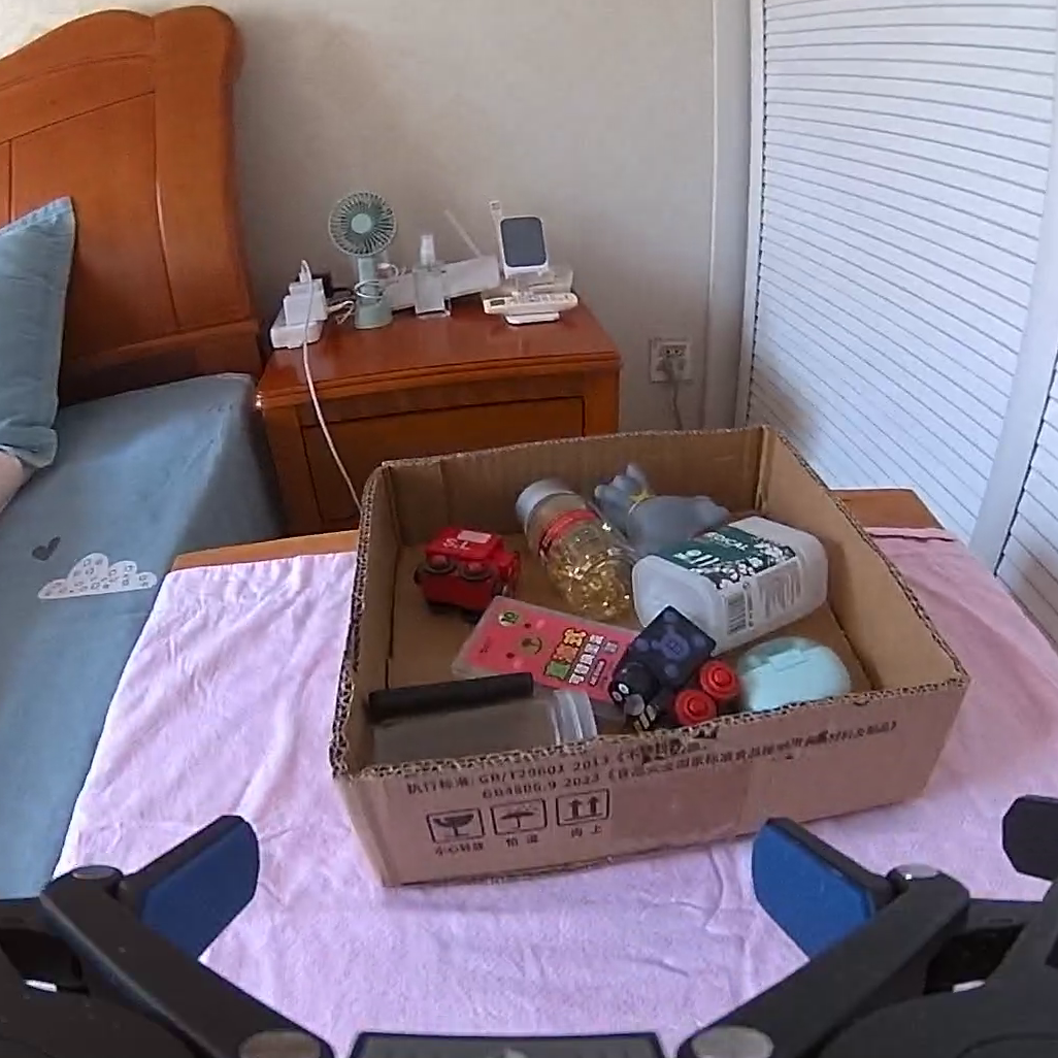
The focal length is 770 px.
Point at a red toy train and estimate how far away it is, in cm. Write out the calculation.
Pixel: (465, 570)
Edge pixels: (421, 563), (517, 580)
Size in pixels = sqrt((517 - 421)**2 + (580 - 563)**2) = 97 px
True size ~ 5.3 cm
Distance = focal length * true size / size in pixels = 770 * 5.3 / 97 = 42.1 cm
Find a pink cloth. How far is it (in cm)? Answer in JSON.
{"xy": [219, 720], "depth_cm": 39.8}
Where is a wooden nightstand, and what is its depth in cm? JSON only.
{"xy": [465, 379], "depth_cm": 94.2}
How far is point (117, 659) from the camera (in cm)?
58.5
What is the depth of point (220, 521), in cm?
82.1
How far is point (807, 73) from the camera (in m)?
0.833
